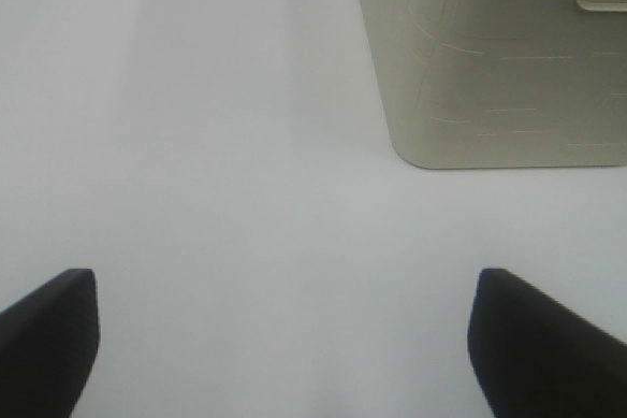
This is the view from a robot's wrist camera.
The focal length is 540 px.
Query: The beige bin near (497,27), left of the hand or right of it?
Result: Right, as far as I can tell.
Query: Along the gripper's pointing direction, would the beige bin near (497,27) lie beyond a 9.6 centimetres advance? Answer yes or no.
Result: Yes.
